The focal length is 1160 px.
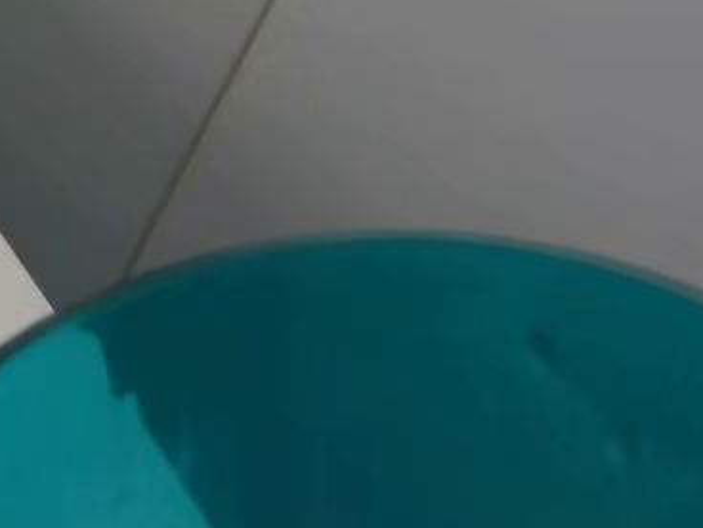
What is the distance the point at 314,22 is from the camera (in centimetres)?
43.3

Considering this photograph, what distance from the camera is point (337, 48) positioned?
429 millimetres

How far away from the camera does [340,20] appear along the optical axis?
0.426 m

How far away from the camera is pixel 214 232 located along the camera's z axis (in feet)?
1.584

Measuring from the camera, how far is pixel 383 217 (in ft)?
1.419
